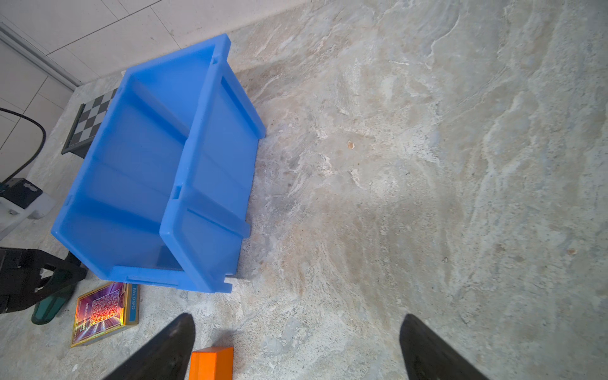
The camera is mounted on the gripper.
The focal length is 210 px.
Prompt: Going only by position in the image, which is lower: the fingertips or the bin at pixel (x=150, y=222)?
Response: the fingertips

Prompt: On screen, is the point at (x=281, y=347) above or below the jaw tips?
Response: below

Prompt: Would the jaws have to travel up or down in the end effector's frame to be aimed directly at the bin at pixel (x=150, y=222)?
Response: down

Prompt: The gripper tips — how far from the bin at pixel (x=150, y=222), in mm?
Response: 277 millimeters

